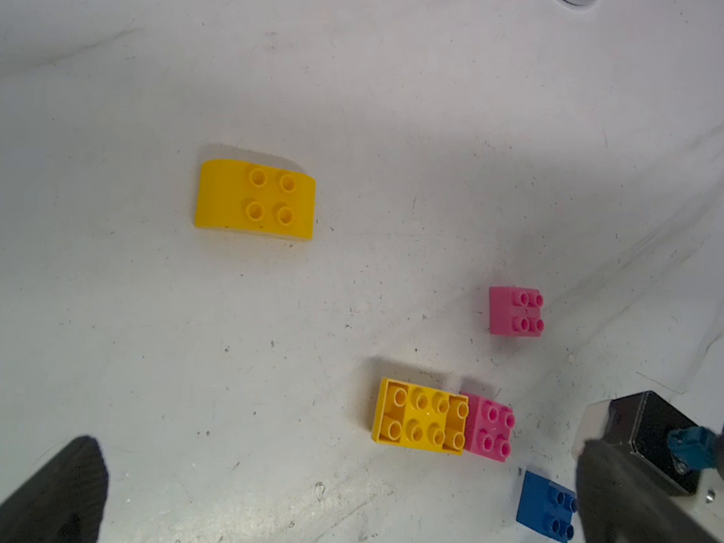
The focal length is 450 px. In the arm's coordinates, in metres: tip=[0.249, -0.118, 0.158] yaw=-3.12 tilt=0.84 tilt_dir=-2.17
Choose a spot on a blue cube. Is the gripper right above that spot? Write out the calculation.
Blue cube: at (548, 502)
Where the gripper would land: (184, 371)
Offset right in the image ≈ 0.241 m
Offset up in the image ≈ -0.098 m
Image right, in the arm's axes = (cos(yaw), sin(yaw)) = (cos(-3.12), sin(-3.12)) = (-1.000, -0.022)
Image up, in the arm's axes = (-sin(yaw), cos(yaw)) = (0.022, -1.000)
Move = offset right × image right + offset up × image up = 0.241 × (-1.000, -0.022) + (-0.098) × (0.022, -1.000) = (-0.243, 0.093) m
Goal = tip + move = (0.249, -0.118) + (-0.243, 0.093) = (0.006, -0.025) m
Length of the move = √((-0.243)² + 0.093²) = 0.260 m
Lined up (within 0.02 m)? 0.260 ≥ 0.02, so no
